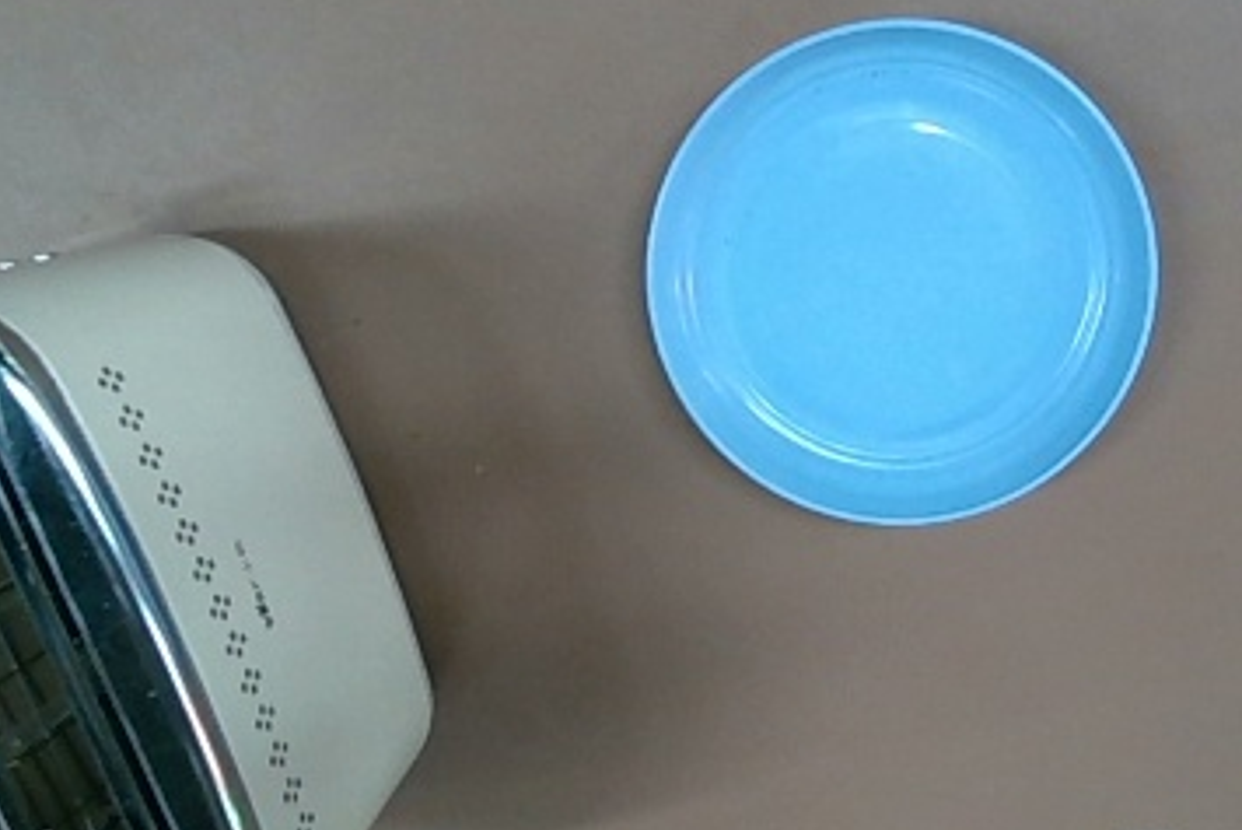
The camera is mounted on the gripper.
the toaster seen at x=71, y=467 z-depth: 0.389 m
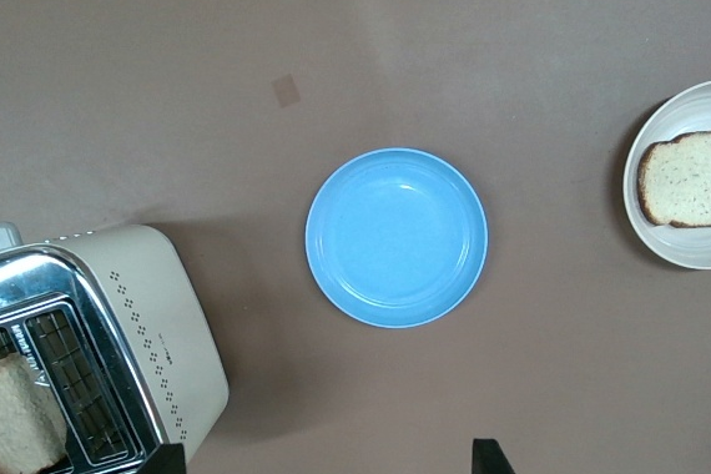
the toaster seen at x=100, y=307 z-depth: 0.389 m
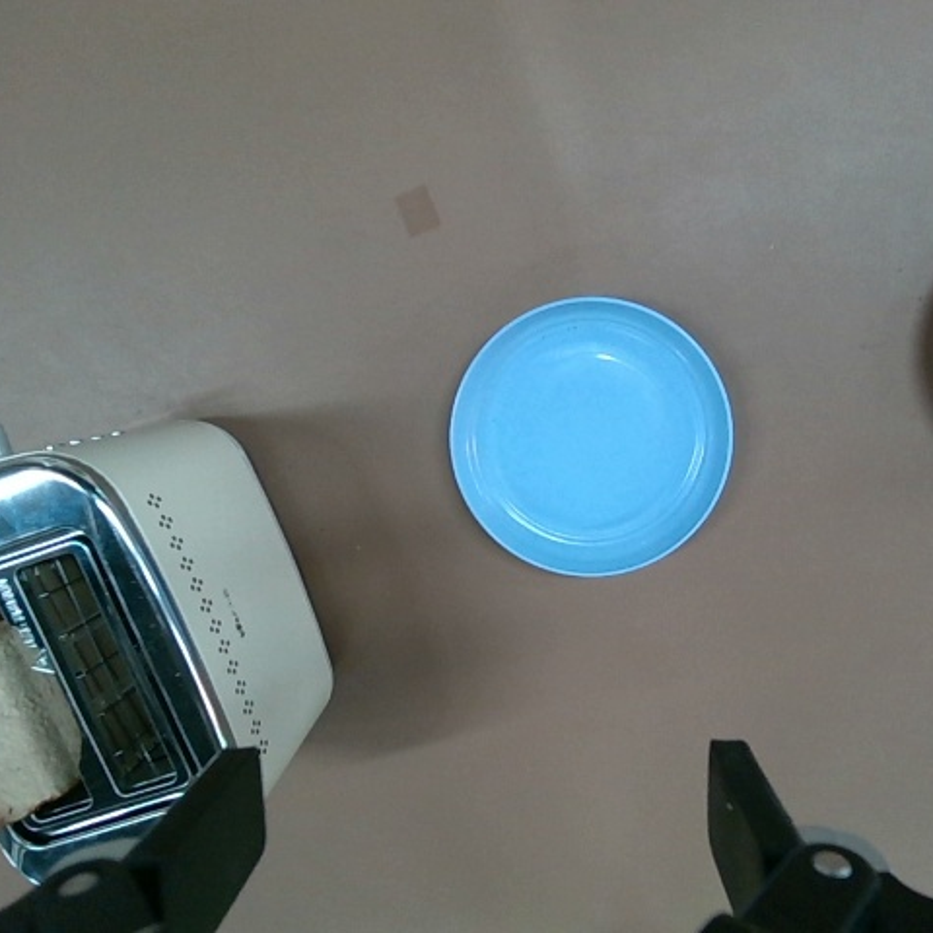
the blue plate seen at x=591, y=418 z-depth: 0.543 m
